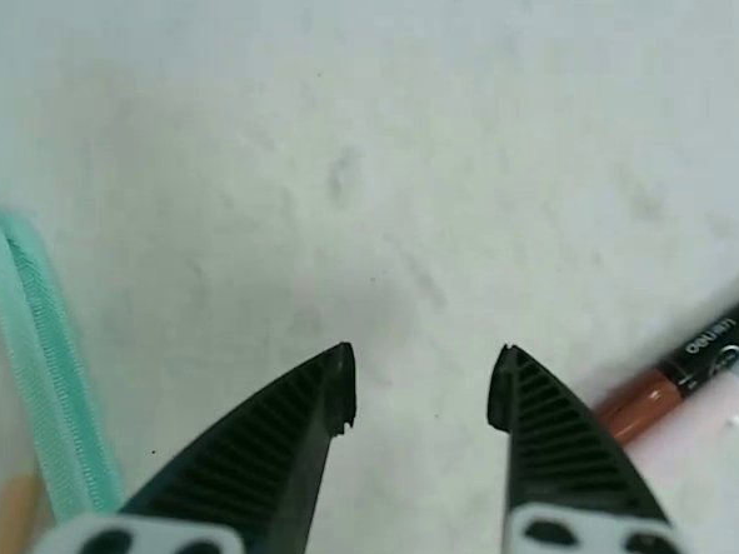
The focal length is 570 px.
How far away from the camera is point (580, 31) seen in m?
0.179

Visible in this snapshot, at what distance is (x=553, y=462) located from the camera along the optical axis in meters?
0.094

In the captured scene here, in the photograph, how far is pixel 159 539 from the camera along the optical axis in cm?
7.5

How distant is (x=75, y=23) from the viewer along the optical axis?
198 mm

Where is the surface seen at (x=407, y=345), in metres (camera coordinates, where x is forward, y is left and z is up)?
(0.179, -0.012, -0.022)

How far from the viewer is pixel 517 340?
17.5cm

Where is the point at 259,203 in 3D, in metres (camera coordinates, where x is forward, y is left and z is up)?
(0.187, 0.036, 0.024)

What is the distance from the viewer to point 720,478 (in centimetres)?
16.5

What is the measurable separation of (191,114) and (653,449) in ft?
0.579

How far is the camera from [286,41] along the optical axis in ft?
0.621

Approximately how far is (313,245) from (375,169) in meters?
0.032

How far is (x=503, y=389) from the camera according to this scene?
0.395 feet

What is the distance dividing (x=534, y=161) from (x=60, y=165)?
159 mm

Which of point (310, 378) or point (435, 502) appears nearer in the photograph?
point (310, 378)

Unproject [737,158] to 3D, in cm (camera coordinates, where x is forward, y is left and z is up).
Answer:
(17.1, -11.0, 3.6)

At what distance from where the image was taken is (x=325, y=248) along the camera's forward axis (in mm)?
184

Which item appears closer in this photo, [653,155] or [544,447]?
[544,447]

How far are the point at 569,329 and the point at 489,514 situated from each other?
6.1 centimetres

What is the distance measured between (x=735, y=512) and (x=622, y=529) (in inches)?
4.55

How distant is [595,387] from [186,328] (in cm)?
13.0

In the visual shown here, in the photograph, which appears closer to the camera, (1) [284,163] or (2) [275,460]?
(2) [275,460]
